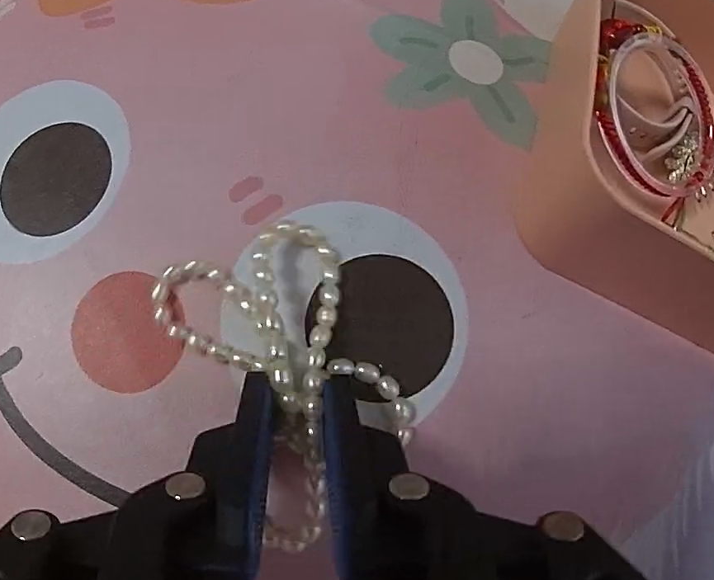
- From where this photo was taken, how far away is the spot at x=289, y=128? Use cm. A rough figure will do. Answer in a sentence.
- The spot at x=289, y=128 lies at roughly 15 cm from the camera.
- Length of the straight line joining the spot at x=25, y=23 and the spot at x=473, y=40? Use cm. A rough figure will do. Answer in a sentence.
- As the crow flies, the spot at x=25, y=23 to the spot at x=473, y=40 is 18 cm.
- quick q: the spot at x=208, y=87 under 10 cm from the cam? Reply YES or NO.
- NO
